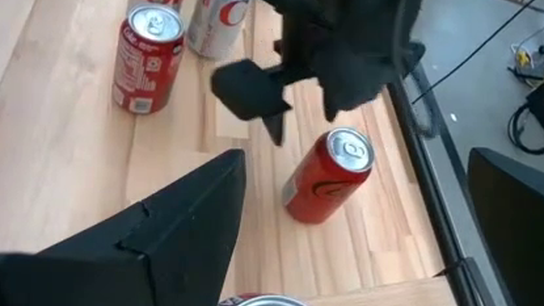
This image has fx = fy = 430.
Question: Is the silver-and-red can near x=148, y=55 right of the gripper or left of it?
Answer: left

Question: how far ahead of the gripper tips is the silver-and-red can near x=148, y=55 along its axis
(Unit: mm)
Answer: 311

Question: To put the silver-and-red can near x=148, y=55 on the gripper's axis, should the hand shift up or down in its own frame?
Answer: down

